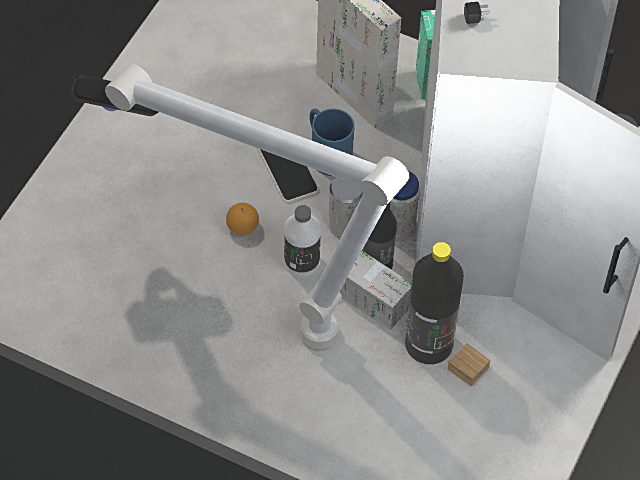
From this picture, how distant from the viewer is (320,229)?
3.420m

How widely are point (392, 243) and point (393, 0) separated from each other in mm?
1387

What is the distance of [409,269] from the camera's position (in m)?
3.514

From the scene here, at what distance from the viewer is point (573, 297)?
10.943ft

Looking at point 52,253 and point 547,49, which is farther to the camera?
point 52,253

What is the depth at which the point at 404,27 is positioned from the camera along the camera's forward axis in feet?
15.181

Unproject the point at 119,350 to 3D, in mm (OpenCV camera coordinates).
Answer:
(-364, 201, 3403)

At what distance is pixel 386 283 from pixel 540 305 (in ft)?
0.940

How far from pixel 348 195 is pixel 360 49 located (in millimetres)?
299

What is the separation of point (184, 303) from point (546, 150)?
2.549 ft

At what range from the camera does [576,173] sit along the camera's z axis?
307.1 centimetres

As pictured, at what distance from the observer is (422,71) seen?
369.0 cm

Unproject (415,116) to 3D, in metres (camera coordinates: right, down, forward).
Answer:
(0.190, -0.245, 3.716)

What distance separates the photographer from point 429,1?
4676mm

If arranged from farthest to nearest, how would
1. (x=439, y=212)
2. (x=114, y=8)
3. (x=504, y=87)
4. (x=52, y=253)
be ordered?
(x=114, y=8) → (x=52, y=253) → (x=439, y=212) → (x=504, y=87)

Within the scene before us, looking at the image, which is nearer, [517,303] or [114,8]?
[517,303]

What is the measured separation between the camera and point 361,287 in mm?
3398
